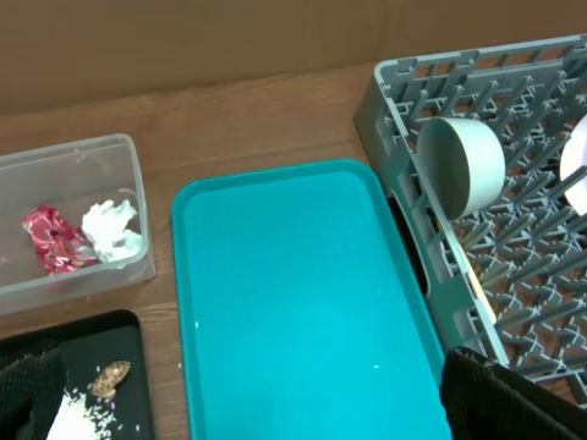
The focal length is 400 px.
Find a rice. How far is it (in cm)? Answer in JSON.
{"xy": [88, 410], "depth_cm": 45.6}
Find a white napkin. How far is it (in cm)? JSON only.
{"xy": [109, 229], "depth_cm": 51.3}
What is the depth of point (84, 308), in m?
0.514
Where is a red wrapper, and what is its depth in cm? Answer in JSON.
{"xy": [51, 236], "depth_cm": 51.3}
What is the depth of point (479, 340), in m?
0.410
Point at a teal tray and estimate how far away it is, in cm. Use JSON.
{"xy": [290, 293], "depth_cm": 51.5}
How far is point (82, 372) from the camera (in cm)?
47.5
